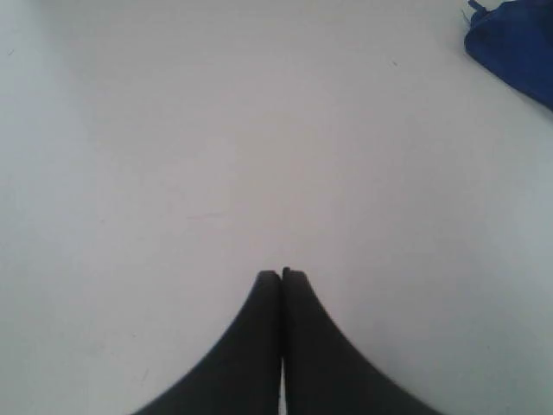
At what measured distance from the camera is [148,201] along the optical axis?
282 millimetres

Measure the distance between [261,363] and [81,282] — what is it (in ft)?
0.66

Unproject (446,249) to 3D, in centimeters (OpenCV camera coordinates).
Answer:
(10.1, 3.6, 25.2)

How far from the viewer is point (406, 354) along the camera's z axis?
0.697 ft

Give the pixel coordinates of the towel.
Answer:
(518,44)

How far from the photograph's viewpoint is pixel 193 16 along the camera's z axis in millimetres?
450

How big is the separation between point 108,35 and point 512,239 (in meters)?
0.40

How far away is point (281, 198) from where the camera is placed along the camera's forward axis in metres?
0.28

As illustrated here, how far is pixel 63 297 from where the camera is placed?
23.7cm

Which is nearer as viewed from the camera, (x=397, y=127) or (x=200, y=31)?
(x=397, y=127)

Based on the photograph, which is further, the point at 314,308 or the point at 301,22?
the point at 301,22

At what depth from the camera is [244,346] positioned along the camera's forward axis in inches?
3.10

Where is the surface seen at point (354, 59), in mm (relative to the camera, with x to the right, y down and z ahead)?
(73, -118, 390)

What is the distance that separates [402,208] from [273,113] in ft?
0.42

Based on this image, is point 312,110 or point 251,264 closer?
point 251,264

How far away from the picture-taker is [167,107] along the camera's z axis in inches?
13.70

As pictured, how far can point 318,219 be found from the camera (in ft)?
0.88

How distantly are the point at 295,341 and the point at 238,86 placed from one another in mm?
309
